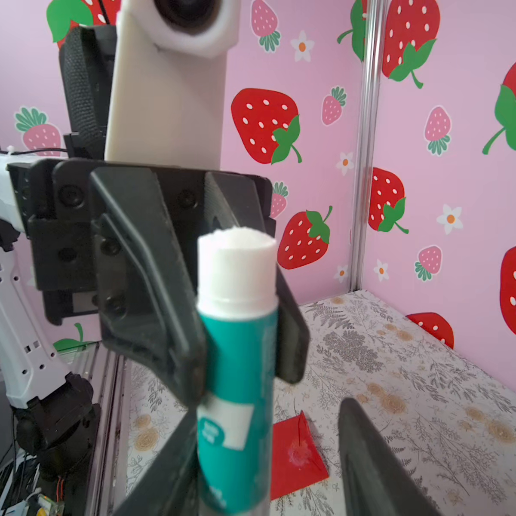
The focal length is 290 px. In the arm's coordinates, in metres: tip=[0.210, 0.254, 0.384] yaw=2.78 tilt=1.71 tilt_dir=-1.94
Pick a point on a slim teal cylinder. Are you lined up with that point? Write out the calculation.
Slim teal cylinder: pixel (236, 407)
Going straight down, the gripper lands at: (274, 417)
Offset right in the picture ≈ -0.009 m
Offset up in the picture ≈ -0.019 m (measured in the arm's xy plane; from this camera angle, the point appears above the landing spot)
Picture right, in the arm's axes = (cos(yaw), sin(yaw)) = (cos(2.78), sin(2.78)) = (-0.935, 0.354)
Picture up, in the arm's axes = (-sin(yaw), cos(yaw)) = (-0.354, -0.935)
Move = offset right × picture right + offset up × picture up = -0.009 × (-0.935, 0.354) + (-0.019) × (-0.354, -0.935) = (0.015, 0.015) m
Goal = tip + move = (0.210, 0.254) + (0.015, 0.015) = (0.225, 0.269) m
Distance to move = √(0.015² + 0.015²) = 0.021 m
Lined up (within 0.02 m)? 0.021 ≥ 0.02, so no
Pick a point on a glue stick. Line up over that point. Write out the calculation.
Glue stick: pixel (224, 436)
Going straight down, the gripper lands at: (274, 417)
Offset right in the picture ≈ -0.012 m
Offset up in the picture ≈ -0.020 m
Picture right, in the arm's axes = (cos(yaw), sin(yaw)) = (cos(2.78), sin(2.78)) = (-0.935, 0.354)
Picture up, in the arm's axes = (-sin(yaw), cos(yaw)) = (-0.354, -0.935)
Move = offset right × picture right + offset up × picture up = -0.012 × (-0.935, 0.354) + (-0.020) × (-0.354, -0.935) = (0.018, 0.014) m
Goal = tip + move = (0.210, 0.254) + (0.018, 0.014) = (0.228, 0.268) m
Distance to move = √(0.018² + 0.014²) = 0.023 m
Lined up already (within 0.02 m)? 0.023 ≥ 0.02, so no
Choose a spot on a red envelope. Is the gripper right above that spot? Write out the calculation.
Red envelope: pixel (299, 470)
Going straight down, the gripper lands at: (274, 417)
Offset right in the picture ≈ 0.022 m
Offset up in the picture ≈ 0.254 m (measured in the arm's xy plane; from this camera angle, the point appears below the landing spot)
Picture right, in the arm's axes = (cos(yaw), sin(yaw)) = (cos(2.78), sin(2.78)) = (-0.935, 0.354)
Picture up, in the arm's axes = (-sin(yaw), cos(yaw)) = (-0.354, -0.935)
Move = offset right × picture right + offset up × picture up = 0.022 × (-0.935, 0.354) + 0.254 × (-0.354, -0.935) = (-0.110, -0.230) m
Goal = tip + move = (0.210, 0.254) + (-0.110, -0.230) = (0.100, 0.024) m
Distance to move = √((-0.110)² + (-0.230)²) = 0.255 m
Lined up (within 0.02 m)? 0.255 ≥ 0.02, so no
